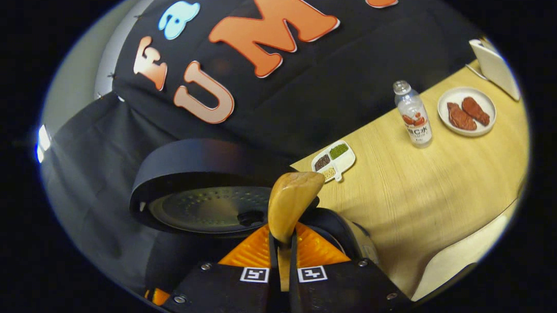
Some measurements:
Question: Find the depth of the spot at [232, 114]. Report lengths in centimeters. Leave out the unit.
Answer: 72.5

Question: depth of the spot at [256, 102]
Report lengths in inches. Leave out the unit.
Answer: 25.4

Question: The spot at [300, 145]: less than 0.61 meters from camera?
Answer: No.

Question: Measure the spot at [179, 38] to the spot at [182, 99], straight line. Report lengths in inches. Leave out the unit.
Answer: 14.5

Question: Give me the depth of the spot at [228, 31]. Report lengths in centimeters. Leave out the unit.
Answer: 40.5

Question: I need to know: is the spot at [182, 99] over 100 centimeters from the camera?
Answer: No.

